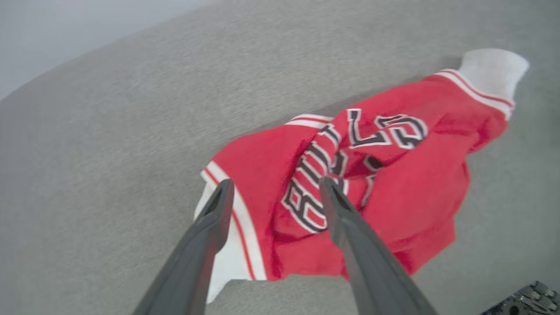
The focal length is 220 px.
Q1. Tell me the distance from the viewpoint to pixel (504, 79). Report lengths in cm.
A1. around 20.7 centimeters

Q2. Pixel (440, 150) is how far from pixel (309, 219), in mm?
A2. around 121 millimeters

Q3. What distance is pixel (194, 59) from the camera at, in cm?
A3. around 26.3 centimeters

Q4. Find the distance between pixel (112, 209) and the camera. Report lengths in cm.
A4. around 23.9 centimeters

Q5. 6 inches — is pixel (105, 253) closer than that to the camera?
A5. no

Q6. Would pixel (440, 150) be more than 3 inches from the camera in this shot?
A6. yes

